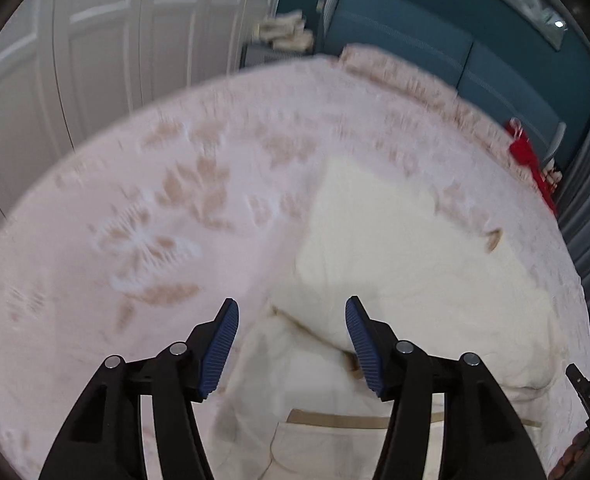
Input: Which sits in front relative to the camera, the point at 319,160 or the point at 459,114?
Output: point at 319,160
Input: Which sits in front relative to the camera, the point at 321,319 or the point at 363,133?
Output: point at 321,319
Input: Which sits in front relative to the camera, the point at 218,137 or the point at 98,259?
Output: point at 98,259
